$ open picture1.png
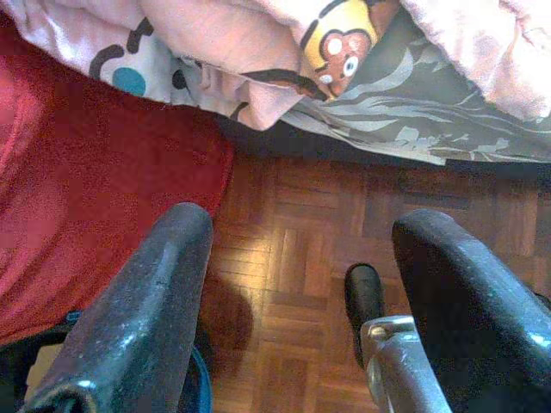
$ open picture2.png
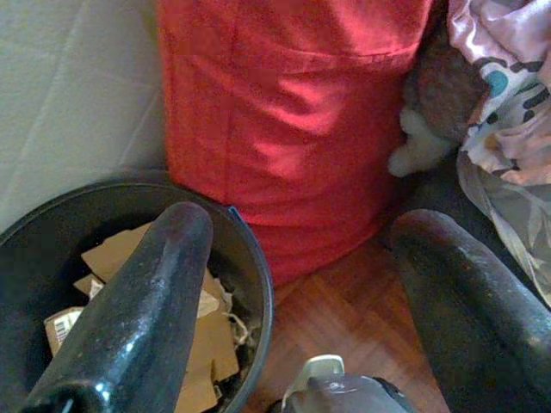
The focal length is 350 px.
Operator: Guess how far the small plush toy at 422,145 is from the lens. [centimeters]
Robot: 52 centimeters
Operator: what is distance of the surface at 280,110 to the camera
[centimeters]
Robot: 30 centimeters
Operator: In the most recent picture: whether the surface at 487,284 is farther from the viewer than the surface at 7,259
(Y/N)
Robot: N
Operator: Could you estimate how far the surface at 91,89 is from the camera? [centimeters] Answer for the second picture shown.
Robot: 32 centimeters
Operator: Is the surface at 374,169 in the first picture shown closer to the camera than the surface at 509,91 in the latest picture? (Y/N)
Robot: N
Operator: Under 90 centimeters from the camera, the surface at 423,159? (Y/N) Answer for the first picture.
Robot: Y
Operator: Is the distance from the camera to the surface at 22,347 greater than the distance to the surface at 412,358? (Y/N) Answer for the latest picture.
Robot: N
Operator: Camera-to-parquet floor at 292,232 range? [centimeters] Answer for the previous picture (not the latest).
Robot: 69 centimeters
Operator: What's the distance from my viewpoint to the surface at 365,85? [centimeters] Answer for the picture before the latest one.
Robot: 33 centimeters
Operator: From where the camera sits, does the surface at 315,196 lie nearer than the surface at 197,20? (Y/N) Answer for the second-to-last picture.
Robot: N
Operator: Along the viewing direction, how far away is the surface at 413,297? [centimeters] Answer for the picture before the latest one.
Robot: 9 centimeters
